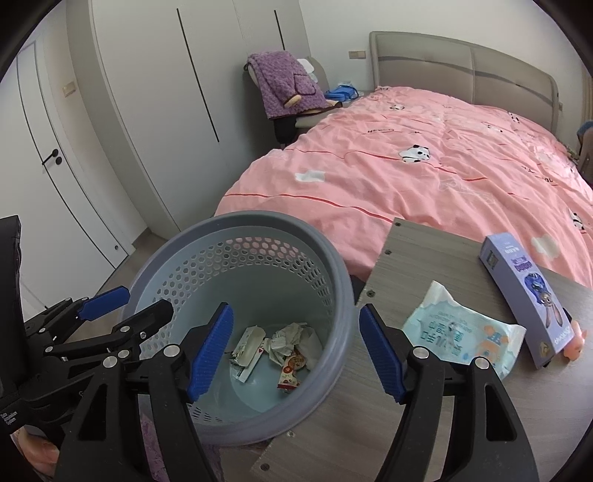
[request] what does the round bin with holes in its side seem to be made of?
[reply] plastic
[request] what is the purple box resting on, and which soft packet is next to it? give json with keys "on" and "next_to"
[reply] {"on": "wood-look tabletop", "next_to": "pale wipes-style packet"}
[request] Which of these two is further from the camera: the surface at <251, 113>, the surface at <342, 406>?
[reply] the surface at <251, 113>
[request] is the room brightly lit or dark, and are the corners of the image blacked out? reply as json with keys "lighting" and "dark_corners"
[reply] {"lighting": "bright", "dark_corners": true}
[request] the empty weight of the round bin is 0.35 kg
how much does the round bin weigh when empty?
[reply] 0.35 kg
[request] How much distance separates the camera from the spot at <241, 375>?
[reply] 36.5 cm
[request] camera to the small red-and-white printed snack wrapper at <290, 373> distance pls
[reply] 33.0 cm
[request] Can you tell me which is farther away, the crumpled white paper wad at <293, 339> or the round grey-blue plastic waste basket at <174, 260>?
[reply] the crumpled white paper wad
